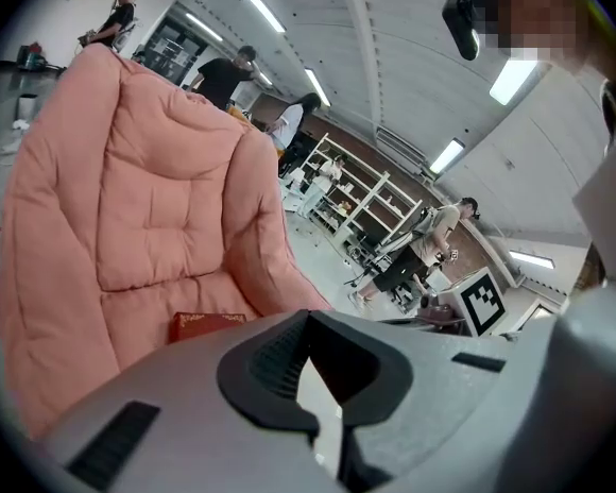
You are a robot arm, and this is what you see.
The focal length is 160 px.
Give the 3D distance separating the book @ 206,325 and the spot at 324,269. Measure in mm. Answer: 2308 mm.
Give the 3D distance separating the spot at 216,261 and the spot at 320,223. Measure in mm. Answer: 3664 mm.
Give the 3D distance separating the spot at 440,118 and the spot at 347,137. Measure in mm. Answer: 2750 mm.
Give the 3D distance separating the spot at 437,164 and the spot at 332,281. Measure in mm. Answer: 2863 mm.
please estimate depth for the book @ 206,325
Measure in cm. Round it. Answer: 31 cm.
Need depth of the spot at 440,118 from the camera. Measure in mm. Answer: 1680 mm.
